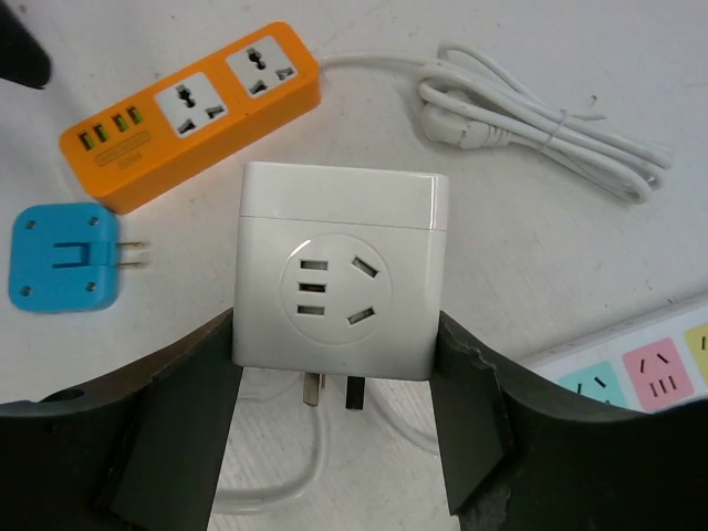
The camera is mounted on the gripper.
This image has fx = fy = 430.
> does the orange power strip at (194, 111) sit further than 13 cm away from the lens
Yes.
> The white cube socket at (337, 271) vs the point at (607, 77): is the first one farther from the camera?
No.
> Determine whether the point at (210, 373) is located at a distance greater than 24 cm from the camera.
No.
